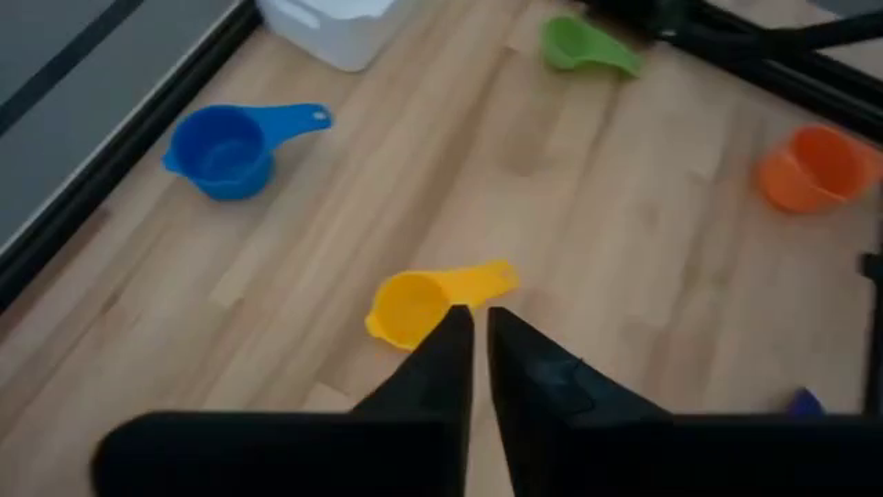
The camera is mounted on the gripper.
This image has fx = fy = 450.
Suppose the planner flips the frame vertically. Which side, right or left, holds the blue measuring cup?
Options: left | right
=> left
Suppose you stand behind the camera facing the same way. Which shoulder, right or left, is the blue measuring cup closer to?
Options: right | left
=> left
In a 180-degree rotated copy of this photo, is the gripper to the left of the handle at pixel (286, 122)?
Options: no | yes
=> yes
